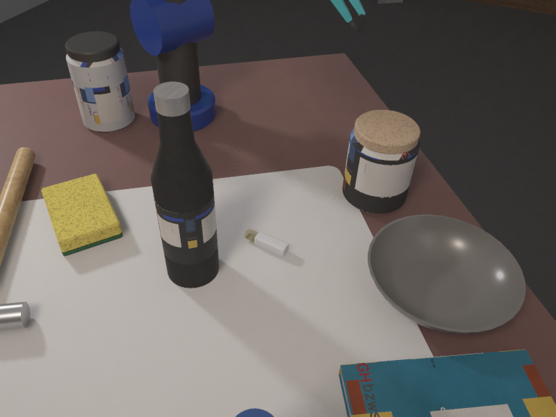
Question: Estimate depth: the jar at pixel x=381, y=160. Report lengths in cm.
Answer: ~60.6cm

Question: Work out how far the bottle at pixel x=183, y=192 is from the camera's viewpoint. Report lengths in cm.
Answer: ~47.6cm

Question: Can you tell me whether the surface at x=112, y=405 or the surface at x=326, y=233 is closer to the camera?
Answer: The surface at x=112, y=405

Question: What's the depth to the bowl at pixel x=446, y=274 (cm)?
Answer: ~59.1cm

Question: How far would I have to move to get from the bottle at pixel x=183, y=192 to the jar at pixel x=381, y=160 in a straight line (cm)?
Answer: ~25.1cm

Question: Find the distance between the surface at x=534, y=128 and the camera. Report lengths in cm.
Answer: ~232.7cm

